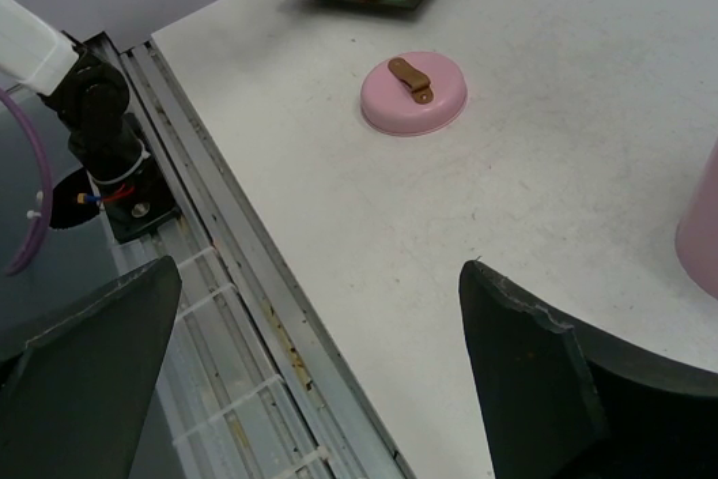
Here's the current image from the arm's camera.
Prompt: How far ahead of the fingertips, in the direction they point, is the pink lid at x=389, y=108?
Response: 331 mm

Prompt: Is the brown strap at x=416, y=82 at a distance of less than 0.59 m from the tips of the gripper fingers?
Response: Yes

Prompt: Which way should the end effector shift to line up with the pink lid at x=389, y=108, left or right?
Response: Right

